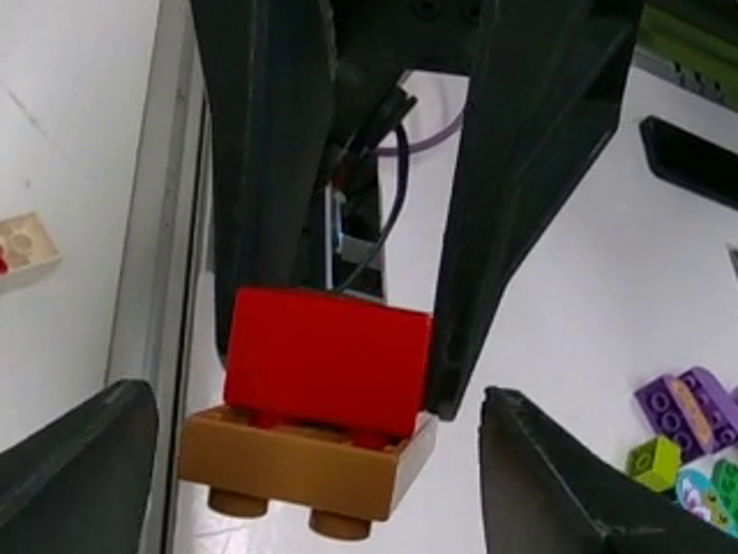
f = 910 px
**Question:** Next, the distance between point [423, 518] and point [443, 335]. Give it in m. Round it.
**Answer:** Around 0.40 meters

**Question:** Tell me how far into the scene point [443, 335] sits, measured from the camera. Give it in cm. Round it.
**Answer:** Around 15 centimeters

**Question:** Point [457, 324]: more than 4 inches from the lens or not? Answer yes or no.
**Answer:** Yes

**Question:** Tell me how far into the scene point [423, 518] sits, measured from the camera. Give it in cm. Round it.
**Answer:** Around 52 centimeters

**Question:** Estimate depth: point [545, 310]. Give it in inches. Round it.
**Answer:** Around 27 inches

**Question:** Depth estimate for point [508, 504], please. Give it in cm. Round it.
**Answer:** Around 12 centimeters

